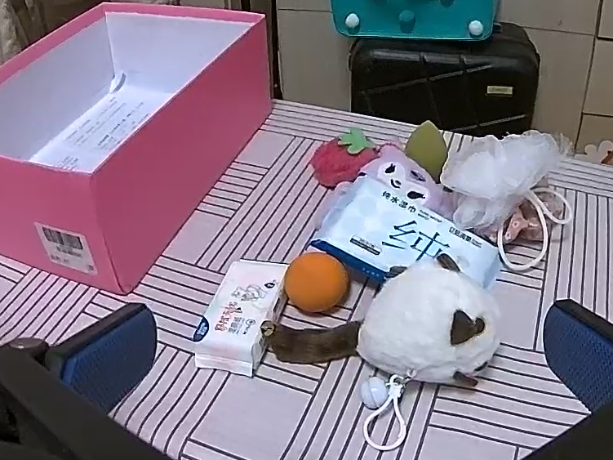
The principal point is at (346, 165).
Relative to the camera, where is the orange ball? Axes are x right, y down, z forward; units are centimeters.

(-2.0, 7.2, 39.4)

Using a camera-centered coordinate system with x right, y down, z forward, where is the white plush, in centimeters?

(4.5, 8.2, 32.0)

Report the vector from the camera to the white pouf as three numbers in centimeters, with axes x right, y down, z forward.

(10.8, -0.2, 42.1)

